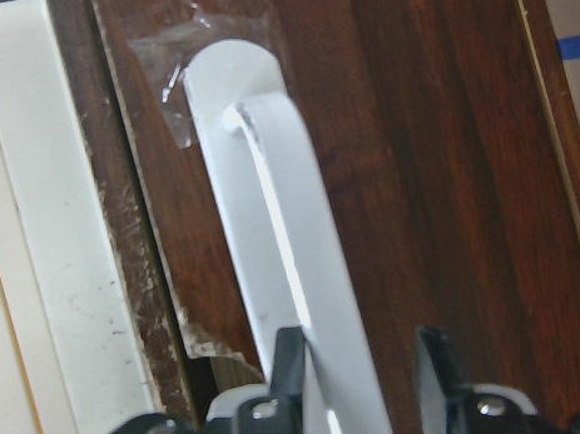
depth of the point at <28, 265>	8.4 in
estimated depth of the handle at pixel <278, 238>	5.7 in
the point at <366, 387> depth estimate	5.6 in
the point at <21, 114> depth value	8.5 in
